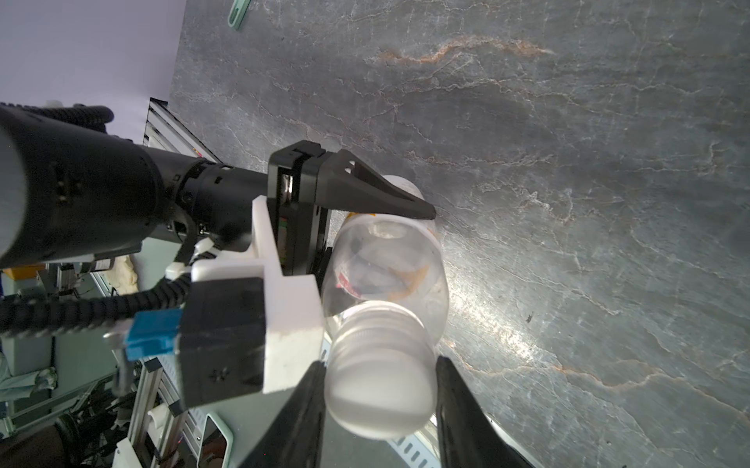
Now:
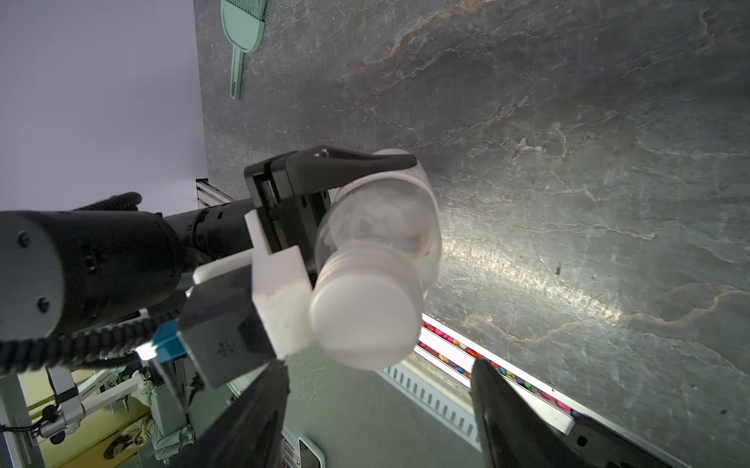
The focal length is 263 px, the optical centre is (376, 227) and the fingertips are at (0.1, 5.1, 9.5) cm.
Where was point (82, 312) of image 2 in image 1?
[37, 247]
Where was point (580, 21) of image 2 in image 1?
[617, 107]
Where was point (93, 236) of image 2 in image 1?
[70, 159]
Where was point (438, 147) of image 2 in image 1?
[452, 169]
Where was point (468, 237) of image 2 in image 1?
[455, 264]
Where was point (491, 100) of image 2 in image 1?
[517, 144]
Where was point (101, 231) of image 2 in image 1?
[79, 154]
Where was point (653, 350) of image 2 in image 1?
[586, 406]
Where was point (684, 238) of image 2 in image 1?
[640, 322]
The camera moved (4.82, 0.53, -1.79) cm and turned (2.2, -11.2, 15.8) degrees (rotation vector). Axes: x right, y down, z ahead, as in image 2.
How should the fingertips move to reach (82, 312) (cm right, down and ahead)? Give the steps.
Match in image 1: (37, 247)
Lens distortion: small
Corrected for the turn = (37, 247) rotated by (-2.2, 11.2, -15.8) degrees = (160, 322)
Parallax in x = 160 - 82 = 78 px
Pixels from centre = 160 - 376 = -216 px
Depth = (focal length * move right - pixels from centre * move ahead) / parallax = (263 * 4.82 - (-216) * (-1.79)) / 78 = (1267.66 - 386.64) / 78 = 881.02 / 78 = 11.3 cm
Right of the camera ≈ -12.7 cm
Down from the camera ≈ 3.4 cm
Offset = (right, down, depth) - fingertips = (-12.7, 3.4, 11.3) - (0.1, 5.1, 9.5) = (-12.8, -1.7, 1.8) cm
Between the fingers? no
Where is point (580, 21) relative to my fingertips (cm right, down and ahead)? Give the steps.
Match in image 1: (617, 107)
Lens distortion: small
Corrected for the turn = (617, 107) rotated by (-2.2, 11.2, -15.8) degrees = (671, 14)
Parallax in x = 671 - 580 = 91 px
Pixels from centre = 671 - 376 = 295 px
Depth = (focal length * move right - pixels from centre * move ahead) / parallax = (263 * 4.82 - 295 * (-1.79)) / 91 = (1267.66 - (-528.05)) / 91 = 1795.71 / 91 = 19.7 cm
Right of the camera ≈ 15.3 cm
Down from the camera ≈ -14.4 cm
Offset = (right, down, depth) - fingertips = (15.3, -14.4, 19.7) - (0.1, 5.1, 9.5) = (15.2, -19.5, 10.2) cm
Between the fingers? no
